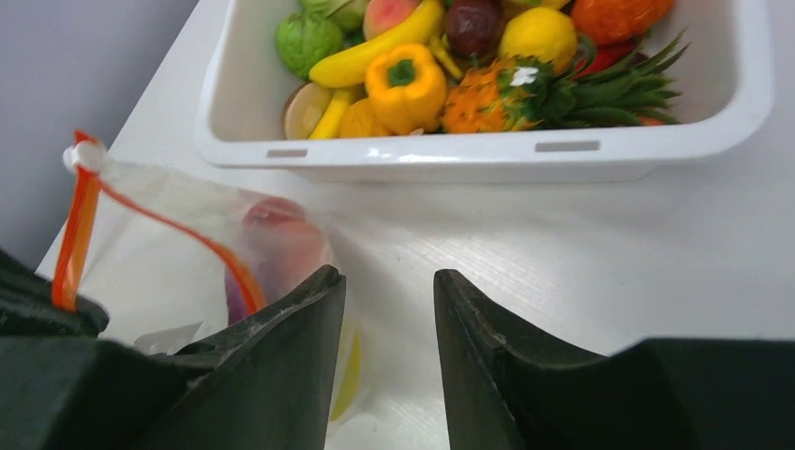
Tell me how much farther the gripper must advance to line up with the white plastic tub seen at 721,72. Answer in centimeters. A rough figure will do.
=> 14 cm
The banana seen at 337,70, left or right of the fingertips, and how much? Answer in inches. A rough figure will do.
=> left by 2 in
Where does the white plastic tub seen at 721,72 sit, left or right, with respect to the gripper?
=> right
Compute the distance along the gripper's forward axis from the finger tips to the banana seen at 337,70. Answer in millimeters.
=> 302 mm
